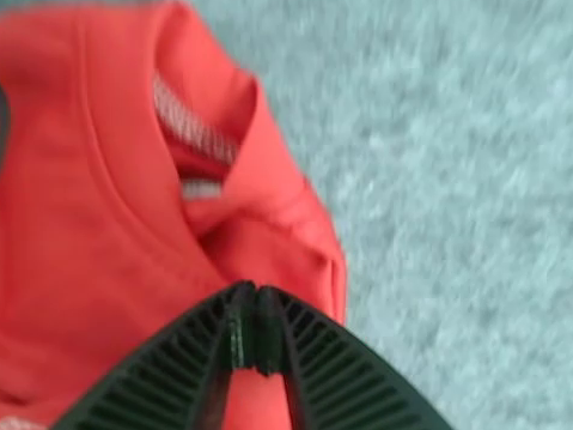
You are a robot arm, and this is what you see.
Along the viewing direction, how far away is the collar at x=191, y=135?
It's 14.1 centimetres away.
7 centimetres — is the surface at x=442, y=110 closer than that to the camera? (yes/no)
No.
please estimate depth for the surface at x=390, y=84
It's 14.8 centimetres away.
What distance is there between the surface at x=389, y=25 and the collar at x=191, y=135?
Estimated: 6.2 centimetres.
Could you estimate how far the surface at x=322, y=98 is from the camera?
Roughly 15.0 centimetres from the viewpoint.
How far back from the lens is the surface at x=315, y=254?
That's 14.0 centimetres.
